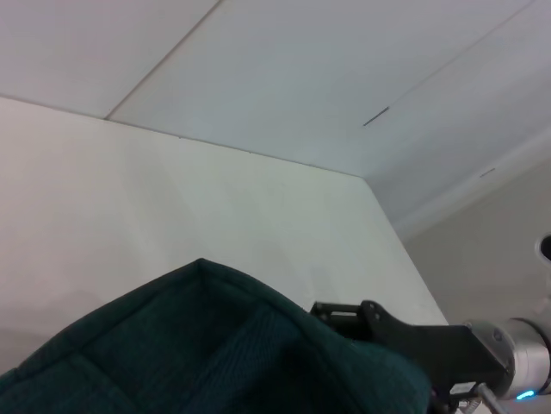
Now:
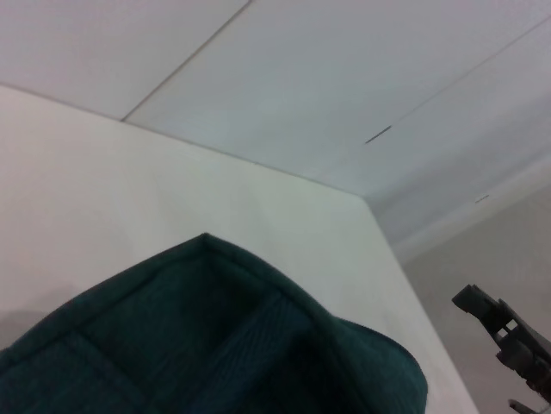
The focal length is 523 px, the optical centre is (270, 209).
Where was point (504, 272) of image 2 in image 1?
[508, 245]
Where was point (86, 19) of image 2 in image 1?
[56, 20]
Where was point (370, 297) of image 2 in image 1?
[371, 283]
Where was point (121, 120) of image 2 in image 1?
[104, 118]
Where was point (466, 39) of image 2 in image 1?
[462, 16]
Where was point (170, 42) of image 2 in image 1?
[149, 38]
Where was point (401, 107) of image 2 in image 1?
[398, 88]
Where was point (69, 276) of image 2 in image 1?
[52, 290]
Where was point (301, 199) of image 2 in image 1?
[298, 186]
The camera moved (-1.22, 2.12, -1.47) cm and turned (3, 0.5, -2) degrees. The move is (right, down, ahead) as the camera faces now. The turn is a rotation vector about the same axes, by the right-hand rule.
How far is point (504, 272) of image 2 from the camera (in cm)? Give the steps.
In image 1: (508, 245)
Lens distortion: small
Corrected for the turn = (508, 245) rotated by (-3, -0.5, 2) degrees = (502, 281)
Parallax in y = 281 - 272 = 9 px, too small to triangulate
Estimated depth: about 148.0 cm
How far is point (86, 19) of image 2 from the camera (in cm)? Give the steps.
In image 1: (56, 20)
Lens distortion: small
Corrected for the turn = (56, 20) rotated by (-3, -0.5, 2) degrees = (61, 43)
Parallax in x = 61 - 86 = -25 px
Pixels from centre = 61 - 270 = -209 px
Depth = (focal length * move right - pixels from centre * move ahead) / parallax = (523 * (-1.22) - (-209) * (-1.47)) / (-25) = (-638.06 - 307.23) / (-25) = -945.29 / (-25) = 37.8 cm
